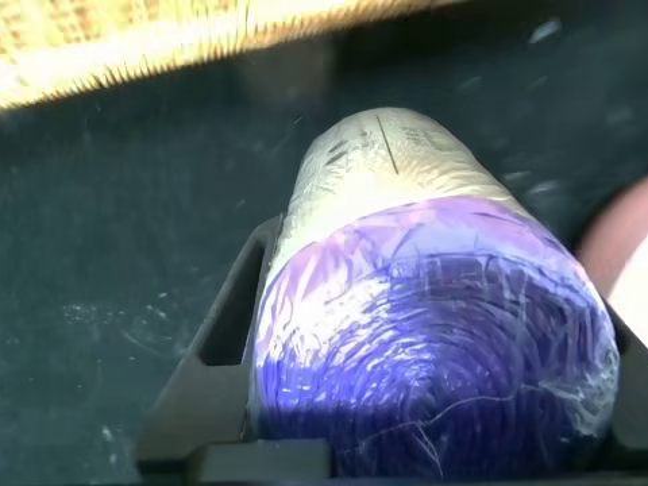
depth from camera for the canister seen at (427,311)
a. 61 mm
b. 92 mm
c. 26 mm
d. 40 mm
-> a
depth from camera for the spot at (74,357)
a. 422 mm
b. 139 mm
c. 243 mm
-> c
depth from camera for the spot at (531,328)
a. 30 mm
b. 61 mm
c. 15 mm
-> b
